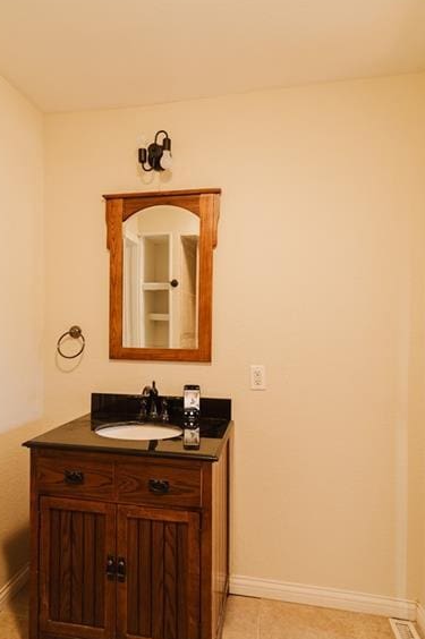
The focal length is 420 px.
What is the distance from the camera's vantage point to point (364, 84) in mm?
2086

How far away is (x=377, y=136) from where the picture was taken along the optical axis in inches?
81.8

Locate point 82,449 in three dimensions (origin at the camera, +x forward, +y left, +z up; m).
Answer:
(1.58, 0.50, -0.50)

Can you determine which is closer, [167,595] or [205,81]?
[167,595]

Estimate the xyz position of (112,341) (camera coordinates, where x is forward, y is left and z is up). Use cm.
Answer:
(226, 54, -12)

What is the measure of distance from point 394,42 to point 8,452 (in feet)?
8.30

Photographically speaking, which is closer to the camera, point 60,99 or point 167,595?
point 167,595

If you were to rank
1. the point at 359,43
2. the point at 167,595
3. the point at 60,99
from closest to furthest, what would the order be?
the point at 167,595, the point at 359,43, the point at 60,99

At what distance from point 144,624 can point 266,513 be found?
2.61 ft

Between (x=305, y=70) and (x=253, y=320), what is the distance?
1.18m

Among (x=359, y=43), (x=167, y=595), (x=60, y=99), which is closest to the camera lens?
(x=167, y=595)

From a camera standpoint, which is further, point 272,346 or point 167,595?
point 272,346

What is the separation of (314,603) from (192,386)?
4.02 feet

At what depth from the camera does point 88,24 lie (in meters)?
1.68

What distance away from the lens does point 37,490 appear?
163 centimetres

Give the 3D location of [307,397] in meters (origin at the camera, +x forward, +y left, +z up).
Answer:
(2.11, -0.47, -0.39)

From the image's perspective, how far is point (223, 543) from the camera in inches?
77.3

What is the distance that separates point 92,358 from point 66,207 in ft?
2.80

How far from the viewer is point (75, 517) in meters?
1.61

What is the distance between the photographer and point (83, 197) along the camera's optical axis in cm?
232

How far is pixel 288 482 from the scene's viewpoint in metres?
2.12

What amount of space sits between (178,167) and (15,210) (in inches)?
34.0

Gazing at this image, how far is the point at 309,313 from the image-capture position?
2.12 metres
